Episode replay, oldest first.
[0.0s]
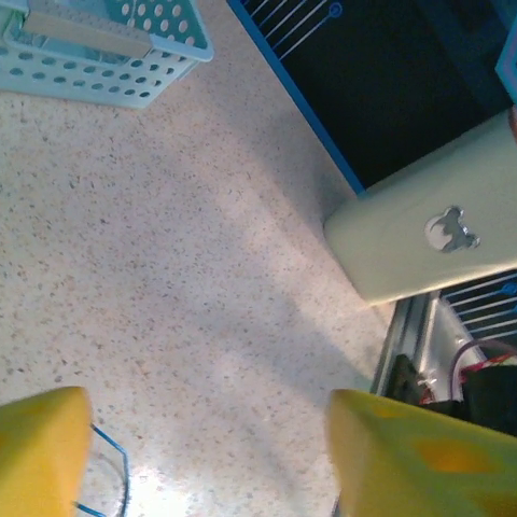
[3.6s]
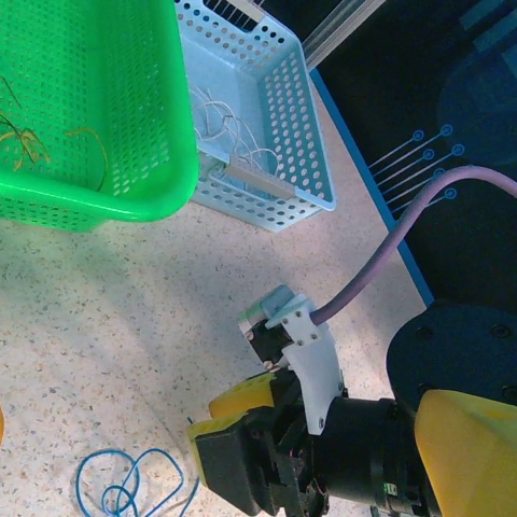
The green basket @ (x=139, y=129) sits 30.3 centimetres from the gripper's fingertips.
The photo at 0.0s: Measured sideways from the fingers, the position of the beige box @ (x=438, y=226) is 22.6 centimetres to the right.
